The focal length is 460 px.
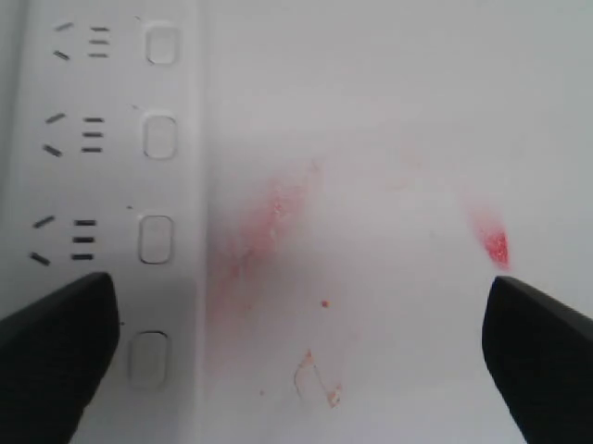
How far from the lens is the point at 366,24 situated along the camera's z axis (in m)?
0.24

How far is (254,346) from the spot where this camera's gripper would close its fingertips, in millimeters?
79

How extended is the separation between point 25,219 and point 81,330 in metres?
0.09

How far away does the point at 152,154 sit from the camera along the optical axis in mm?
182

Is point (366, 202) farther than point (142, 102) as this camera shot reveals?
Yes

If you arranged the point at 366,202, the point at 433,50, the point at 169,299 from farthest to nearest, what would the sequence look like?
the point at 433,50 → the point at 366,202 → the point at 169,299

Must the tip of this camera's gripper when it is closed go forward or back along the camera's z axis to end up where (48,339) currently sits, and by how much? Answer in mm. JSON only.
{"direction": "back", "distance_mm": 28}

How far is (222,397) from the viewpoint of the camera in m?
0.18

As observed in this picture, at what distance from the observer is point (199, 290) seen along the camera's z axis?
0.561 ft

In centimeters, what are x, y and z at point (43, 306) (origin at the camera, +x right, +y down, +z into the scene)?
(-5.2, 2.1, 9.5)

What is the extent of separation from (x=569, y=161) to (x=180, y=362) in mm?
209

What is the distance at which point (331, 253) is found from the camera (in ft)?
0.68

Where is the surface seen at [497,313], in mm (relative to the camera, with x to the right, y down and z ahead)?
(50, 28, 115)

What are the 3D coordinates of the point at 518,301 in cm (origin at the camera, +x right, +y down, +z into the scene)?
(5.1, 2.2, 10.5)

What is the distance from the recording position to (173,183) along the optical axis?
0.589 ft

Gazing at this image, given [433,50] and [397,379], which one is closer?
[397,379]

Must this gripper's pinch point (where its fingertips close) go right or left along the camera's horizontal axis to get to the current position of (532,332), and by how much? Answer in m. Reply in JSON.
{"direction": "right", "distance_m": 0.050}

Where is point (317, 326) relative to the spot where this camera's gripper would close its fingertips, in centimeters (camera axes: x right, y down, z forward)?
(0.8, 1.9, 7.7)

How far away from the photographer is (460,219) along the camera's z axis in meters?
0.22

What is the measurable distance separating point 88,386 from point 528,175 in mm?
213

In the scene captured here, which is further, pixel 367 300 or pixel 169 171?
pixel 367 300

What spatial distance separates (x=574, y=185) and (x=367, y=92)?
114 mm

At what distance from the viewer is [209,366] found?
0.19 meters

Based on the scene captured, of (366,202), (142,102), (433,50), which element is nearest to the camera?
(142,102)

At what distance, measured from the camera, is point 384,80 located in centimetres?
23.7

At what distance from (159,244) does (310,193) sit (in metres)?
0.07

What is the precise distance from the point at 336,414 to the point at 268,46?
17.6 cm
